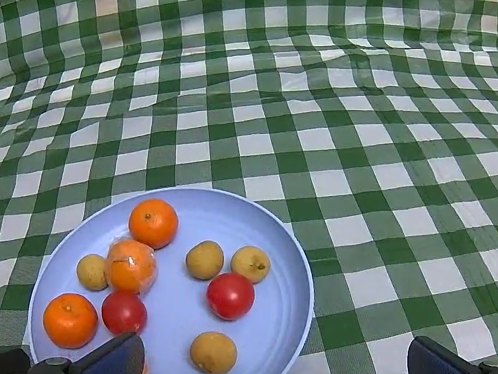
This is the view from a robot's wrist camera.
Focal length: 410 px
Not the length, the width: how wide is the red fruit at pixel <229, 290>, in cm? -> 3.0 cm
